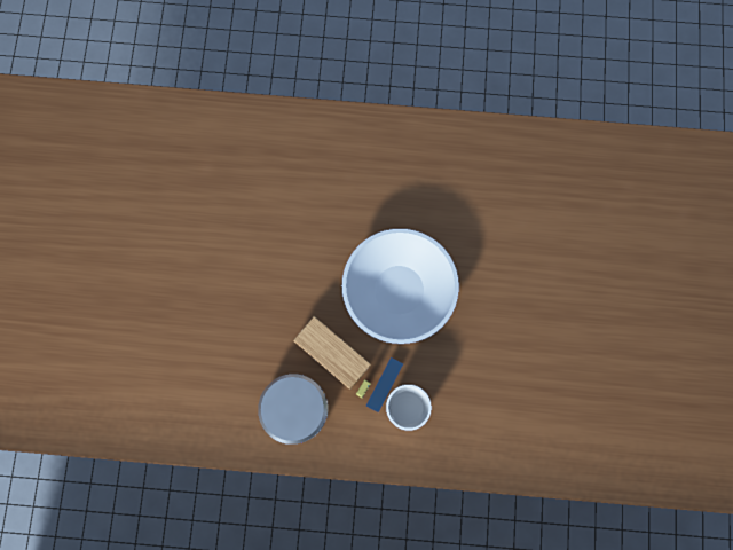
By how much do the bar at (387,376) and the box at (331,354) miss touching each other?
about 1.8 centimetres

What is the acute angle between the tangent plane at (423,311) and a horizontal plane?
about 31 degrees

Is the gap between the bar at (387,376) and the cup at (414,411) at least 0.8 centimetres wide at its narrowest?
no

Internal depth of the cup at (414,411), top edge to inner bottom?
about 3.7 centimetres

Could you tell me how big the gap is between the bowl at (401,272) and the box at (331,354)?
about 2.7 centimetres

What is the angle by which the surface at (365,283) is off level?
about 33 degrees

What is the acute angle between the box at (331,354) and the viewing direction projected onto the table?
about 50 degrees

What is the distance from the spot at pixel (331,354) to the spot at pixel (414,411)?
about 12.7 centimetres

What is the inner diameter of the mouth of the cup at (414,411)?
about 4.9 centimetres

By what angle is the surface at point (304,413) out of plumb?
about 90 degrees

